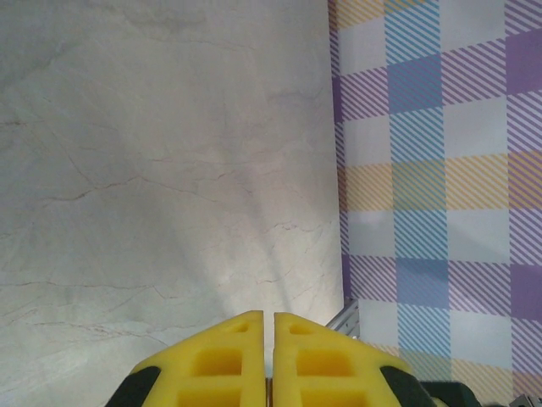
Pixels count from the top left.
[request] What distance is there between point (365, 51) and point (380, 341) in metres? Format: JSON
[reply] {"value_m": 0.557}
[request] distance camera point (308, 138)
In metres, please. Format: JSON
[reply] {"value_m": 0.493}
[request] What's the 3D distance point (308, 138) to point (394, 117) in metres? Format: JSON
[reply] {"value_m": 0.209}
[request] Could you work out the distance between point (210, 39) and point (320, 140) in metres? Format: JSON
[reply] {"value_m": 0.257}
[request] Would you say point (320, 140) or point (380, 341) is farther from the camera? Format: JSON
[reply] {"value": "point (380, 341)"}
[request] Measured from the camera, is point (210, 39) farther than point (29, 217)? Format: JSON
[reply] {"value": true}
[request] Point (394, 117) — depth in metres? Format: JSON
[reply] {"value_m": 0.600}
